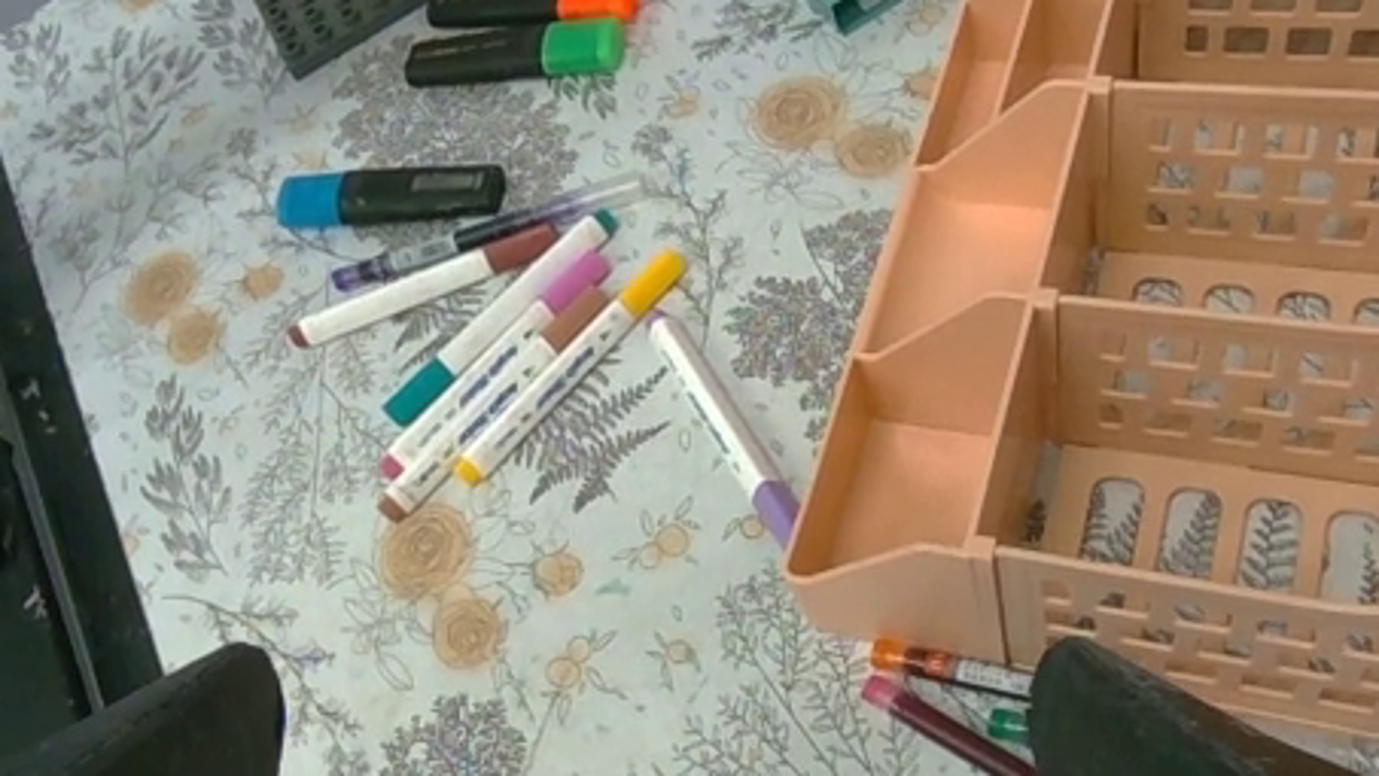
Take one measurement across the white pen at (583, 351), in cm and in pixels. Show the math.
Physical size: about 12.3 cm
Endpoints: (460, 475), (679, 256)
Size in pixels = sqrt((679 - 460)^2 + (475 - 256)^2) = 310 px
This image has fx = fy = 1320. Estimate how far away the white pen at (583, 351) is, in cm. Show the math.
Depth = focal length * physical size / size in pixels = 1320 * 12.3 / 310 = 52.4 cm
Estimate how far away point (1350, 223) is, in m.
0.424
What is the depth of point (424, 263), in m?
0.561
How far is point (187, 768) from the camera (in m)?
0.119
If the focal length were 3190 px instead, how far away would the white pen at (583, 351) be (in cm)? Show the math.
Depth = focal length * physical size / size in pixels = 3190 * 12.3 / 310 = 126.6 cm
